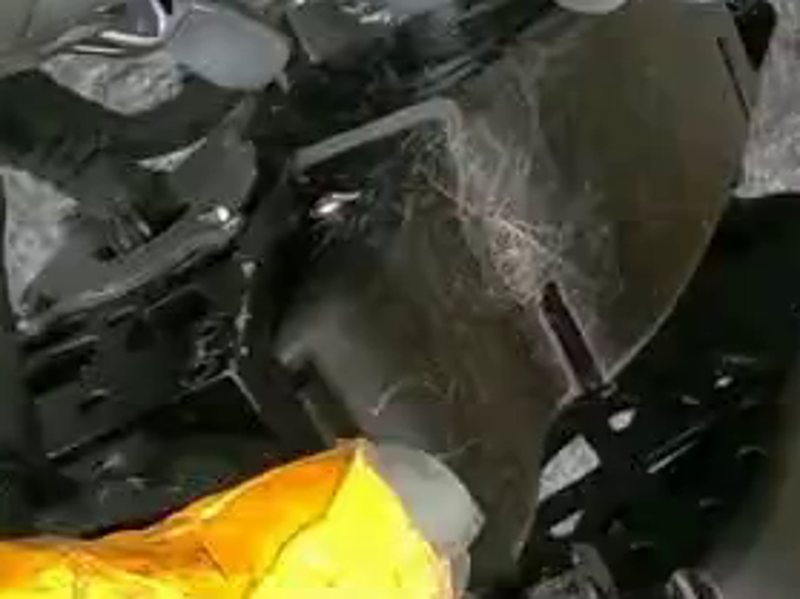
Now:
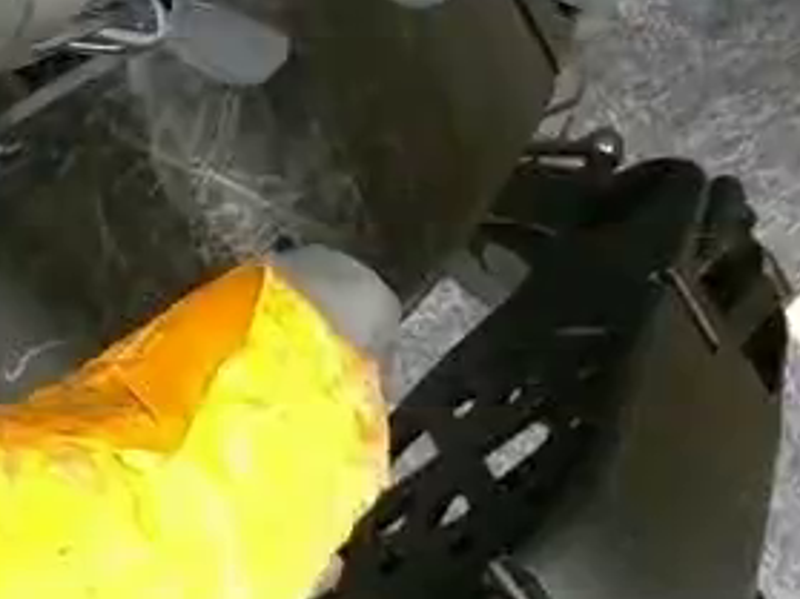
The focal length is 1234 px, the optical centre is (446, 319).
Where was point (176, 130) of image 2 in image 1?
[475, 184]
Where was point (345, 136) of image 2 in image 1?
[603, 192]
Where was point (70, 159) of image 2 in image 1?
[402, 211]
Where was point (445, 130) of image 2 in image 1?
[673, 185]
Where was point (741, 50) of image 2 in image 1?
out of view
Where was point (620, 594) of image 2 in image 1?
out of view
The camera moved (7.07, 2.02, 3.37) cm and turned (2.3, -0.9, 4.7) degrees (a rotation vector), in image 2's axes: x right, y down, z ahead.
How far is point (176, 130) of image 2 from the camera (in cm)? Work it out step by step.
Match in image 1: (475, 184)
Lens distortion: small
With the camera's turn undone = (475, 184) rotated by (-2.3, 0.9, -4.7) degrees = (485, 231)
Parallax in x = 485 - 176 = 309 px
Pixels from centre = 485 - 446 = 39 px
Depth = (focal length · move right - pixels from centre · move ahead) / parallax = (1234 · 7.07 - 39 · 3.37) / 309 = (8724.38 - 131.43) / 309 = 8592.95 / 309 = 27.8 cm
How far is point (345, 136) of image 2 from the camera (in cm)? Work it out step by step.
Match in image 1: (603, 192)
Lens distortion: small
With the camera's turn undone = (603, 192) rotated by (-2.3, 0.9, -4.7) degrees = (613, 228)
Parallax in x = 613 - 345 = 268 px
Pixels from centre = 613 - 446 = 167 px
Depth = (focal length · move right - pixels from centre · move ahead) / parallax = (1234 · 7.07 - 167 · 3.37) / 268 = (8724.38 - 562.79) / 268 = 8161.59 / 268 = 30.5 cm
